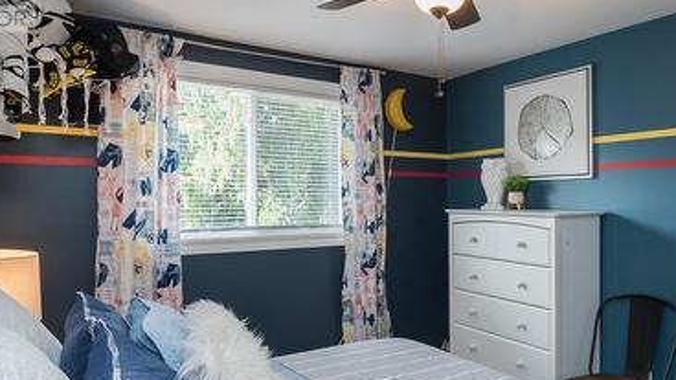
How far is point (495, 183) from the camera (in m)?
3.662
